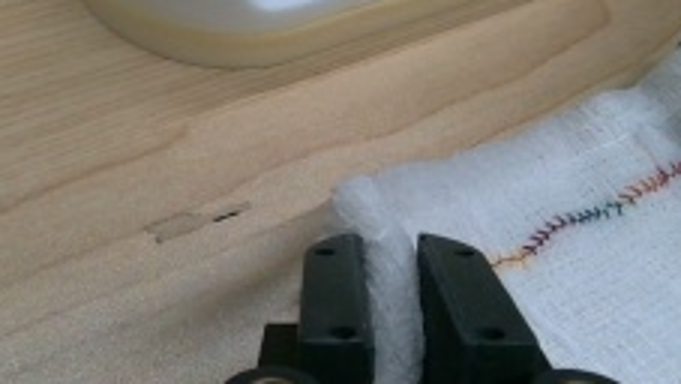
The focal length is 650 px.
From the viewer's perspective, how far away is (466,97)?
0.16 meters

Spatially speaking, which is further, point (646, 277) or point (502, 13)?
point (502, 13)

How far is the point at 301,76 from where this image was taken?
0.15 metres

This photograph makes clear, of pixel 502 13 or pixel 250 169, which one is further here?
pixel 502 13

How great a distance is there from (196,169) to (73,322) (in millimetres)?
38

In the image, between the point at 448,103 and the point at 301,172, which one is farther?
the point at 448,103

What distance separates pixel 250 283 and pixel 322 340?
0.04 meters

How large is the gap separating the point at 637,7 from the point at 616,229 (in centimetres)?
10.4

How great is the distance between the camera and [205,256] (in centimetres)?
11.6

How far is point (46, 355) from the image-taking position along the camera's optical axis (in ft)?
0.32

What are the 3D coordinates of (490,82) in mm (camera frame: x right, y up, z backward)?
(36, 26, -162)

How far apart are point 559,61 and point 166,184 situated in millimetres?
107

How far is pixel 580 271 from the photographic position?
4.35 inches

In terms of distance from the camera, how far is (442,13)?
173 mm

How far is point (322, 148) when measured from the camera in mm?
137

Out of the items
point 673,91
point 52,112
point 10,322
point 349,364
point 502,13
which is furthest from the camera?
point 502,13

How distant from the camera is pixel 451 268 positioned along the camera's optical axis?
0.09 m

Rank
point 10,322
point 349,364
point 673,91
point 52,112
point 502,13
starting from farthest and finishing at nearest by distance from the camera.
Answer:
point 502,13
point 673,91
point 52,112
point 10,322
point 349,364

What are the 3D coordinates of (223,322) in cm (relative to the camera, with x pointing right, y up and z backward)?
(-2.0, -2.2, -10.9)

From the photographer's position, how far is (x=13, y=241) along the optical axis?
10.9 centimetres

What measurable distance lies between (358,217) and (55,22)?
0.281 ft

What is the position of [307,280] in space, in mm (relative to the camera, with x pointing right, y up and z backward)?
(-4, -12, -86)

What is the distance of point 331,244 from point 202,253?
31mm
